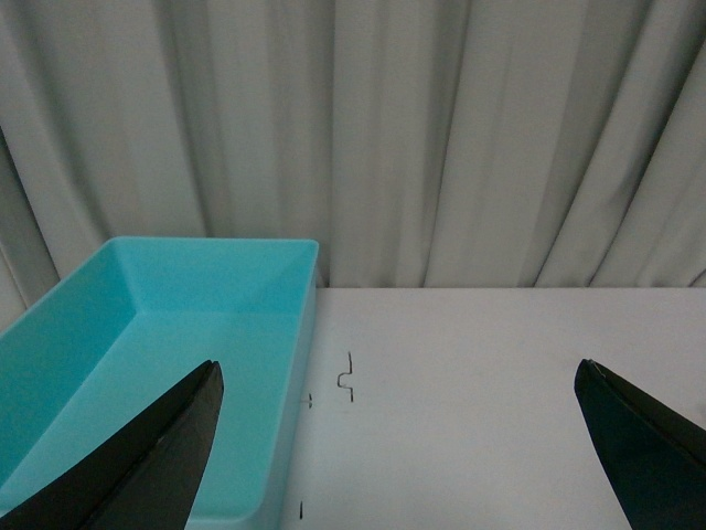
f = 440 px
How far is pixel (645, 51) from where the picture was taken? A rough figure will do. Spell it out.
forty-one centimetres
Can you tell how much farther the camera is from pixel (527, 306) than from pixel (289, 254)? A rough figure will do. Spell it out.
eight centimetres
The white table seen at (498, 353) — depth? A rough figure will do. Spell it out.
forty-eight centimetres
Pixel (478, 125) to the white table seen at (498, 353), how far? A rough figure will do. Spell it out.
twenty-four centimetres
I want to know how far pixel (322, 305) is from the camera. A rough figure will do. Spell it out.
fifty-six centimetres
How far is pixel (478, 125) from me, looking through this camera? A rough figure will do. Spell it out.
forty-five centimetres
